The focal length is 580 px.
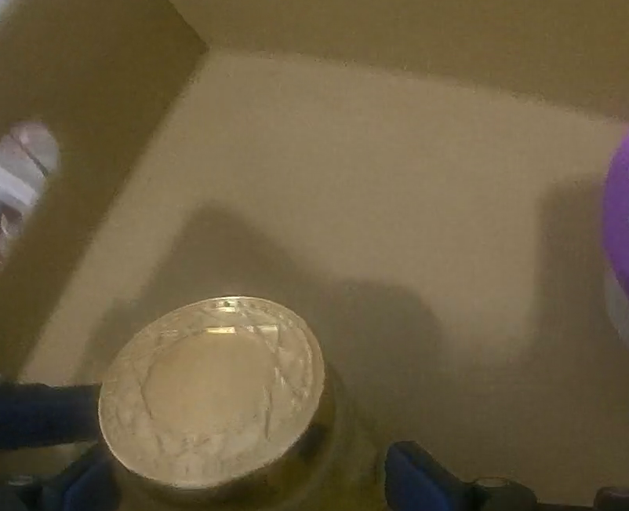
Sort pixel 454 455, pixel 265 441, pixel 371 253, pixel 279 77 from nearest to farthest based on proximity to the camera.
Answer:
pixel 265 441
pixel 454 455
pixel 371 253
pixel 279 77

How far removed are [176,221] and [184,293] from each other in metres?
0.039

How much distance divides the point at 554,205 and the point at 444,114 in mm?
61

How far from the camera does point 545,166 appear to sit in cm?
20.5

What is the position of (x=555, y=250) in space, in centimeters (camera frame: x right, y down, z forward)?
(8.2, -0.4, 19.1)

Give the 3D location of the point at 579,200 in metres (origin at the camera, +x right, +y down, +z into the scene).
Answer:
(0.093, -0.022, 0.194)

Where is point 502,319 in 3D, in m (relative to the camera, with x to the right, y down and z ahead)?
(0.063, 0.020, 0.190)

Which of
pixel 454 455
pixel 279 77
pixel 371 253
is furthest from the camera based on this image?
pixel 279 77

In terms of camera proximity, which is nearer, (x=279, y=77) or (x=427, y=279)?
(x=427, y=279)

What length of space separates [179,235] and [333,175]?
76 millimetres

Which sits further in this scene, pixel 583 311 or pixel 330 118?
pixel 330 118

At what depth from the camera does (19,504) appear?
0.079m

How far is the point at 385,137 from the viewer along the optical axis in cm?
24.0

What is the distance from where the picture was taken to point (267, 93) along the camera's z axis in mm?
280

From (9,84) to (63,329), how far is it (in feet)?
0.398

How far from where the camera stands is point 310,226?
23.8 centimetres

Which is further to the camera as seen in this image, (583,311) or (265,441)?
(583,311)

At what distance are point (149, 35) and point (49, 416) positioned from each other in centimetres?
20.2

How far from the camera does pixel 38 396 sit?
0.161 metres

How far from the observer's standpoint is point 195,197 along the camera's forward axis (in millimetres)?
270

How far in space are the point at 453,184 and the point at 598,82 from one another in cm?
6.9

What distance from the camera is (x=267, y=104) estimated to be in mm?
277

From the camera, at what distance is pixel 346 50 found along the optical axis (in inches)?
10.28
